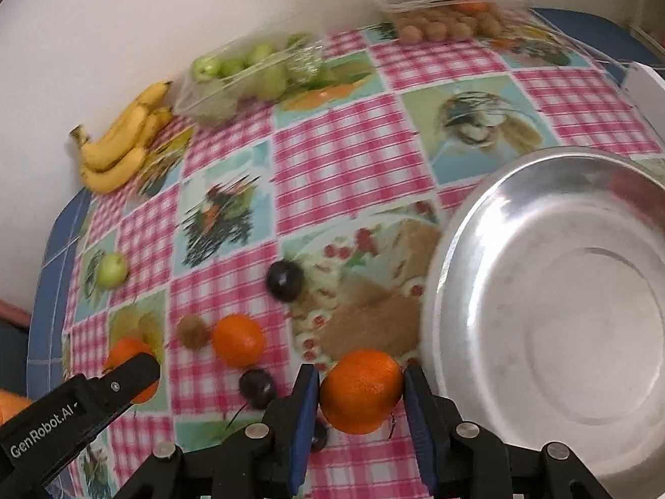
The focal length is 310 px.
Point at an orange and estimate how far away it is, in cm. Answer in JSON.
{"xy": [360, 392], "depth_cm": 11.2}
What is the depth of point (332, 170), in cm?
23.3
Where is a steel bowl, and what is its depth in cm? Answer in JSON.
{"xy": [578, 319], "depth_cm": 15.3}
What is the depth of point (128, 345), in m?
0.14
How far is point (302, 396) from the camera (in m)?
0.10
